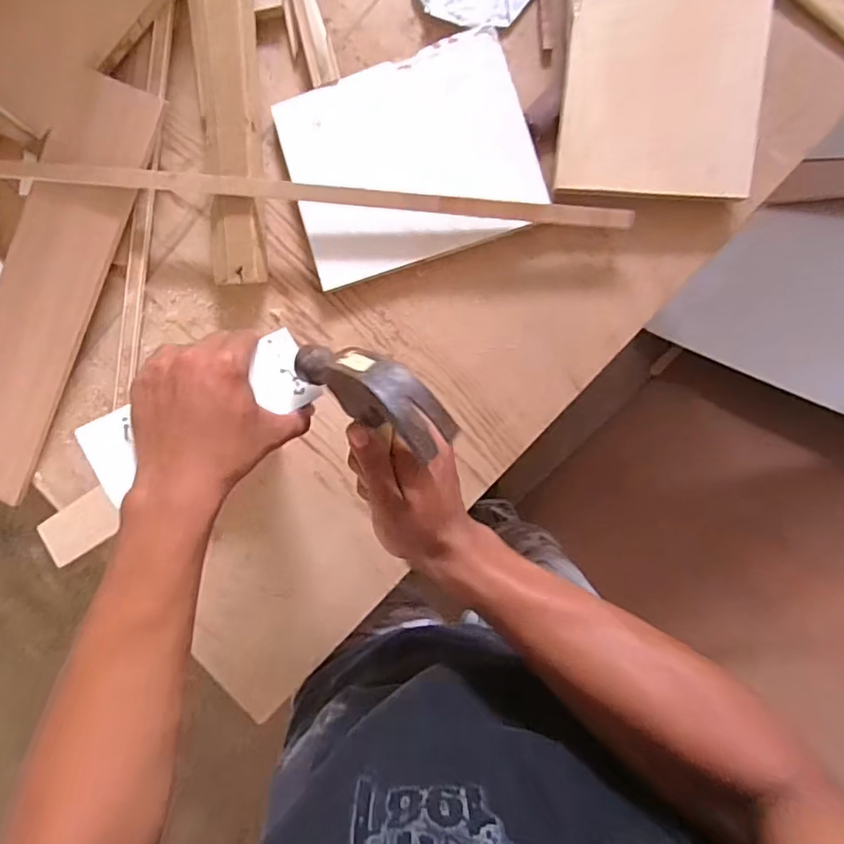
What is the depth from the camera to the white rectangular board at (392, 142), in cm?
56.8
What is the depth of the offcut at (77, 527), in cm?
64.5
